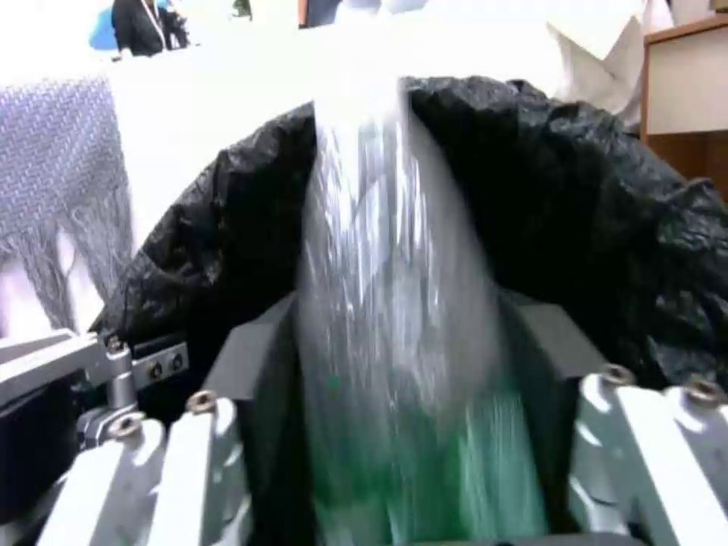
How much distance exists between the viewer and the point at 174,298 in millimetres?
187

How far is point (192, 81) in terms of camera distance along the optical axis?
451 mm

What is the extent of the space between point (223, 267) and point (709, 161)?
1.287 m

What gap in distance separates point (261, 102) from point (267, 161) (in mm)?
336

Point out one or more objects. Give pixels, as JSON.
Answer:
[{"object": "liner", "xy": [591, 196]}]

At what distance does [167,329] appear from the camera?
18.7cm

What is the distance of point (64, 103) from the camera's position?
397mm

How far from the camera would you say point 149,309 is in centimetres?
18.3

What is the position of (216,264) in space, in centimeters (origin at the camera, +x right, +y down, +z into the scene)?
(-7.5, -0.2, 19.2)

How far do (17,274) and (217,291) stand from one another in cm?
32.4

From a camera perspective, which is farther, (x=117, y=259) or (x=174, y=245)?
(x=117, y=259)

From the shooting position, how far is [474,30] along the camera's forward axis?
656 millimetres

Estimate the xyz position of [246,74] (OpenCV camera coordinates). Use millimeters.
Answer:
(-152, -188, 482)

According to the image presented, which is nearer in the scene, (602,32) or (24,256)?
(24,256)

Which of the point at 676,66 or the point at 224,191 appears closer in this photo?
the point at 224,191

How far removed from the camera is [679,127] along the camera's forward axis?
79.9 cm

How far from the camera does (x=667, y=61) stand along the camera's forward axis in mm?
789
